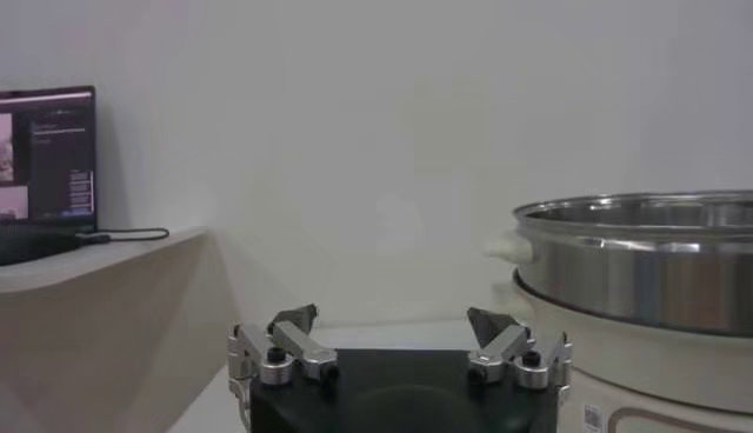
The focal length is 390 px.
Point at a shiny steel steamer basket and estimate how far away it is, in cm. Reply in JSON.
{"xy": [633, 272], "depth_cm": 27.8}
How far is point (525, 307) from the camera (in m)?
0.372
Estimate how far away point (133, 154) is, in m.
0.699
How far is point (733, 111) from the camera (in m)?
0.625
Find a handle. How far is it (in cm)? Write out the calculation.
Pixel: (511, 248)
Edges: (489, 240), (532, 253)
Size in pixels = sqrt((532 - 489)^2 + (253 - 240)^2) = 45 px
Real size: about 4.2 cm
Distance from the camera = focal length * real size / size in pixels = 390 * 4.2 / 45 = 36.4 cm
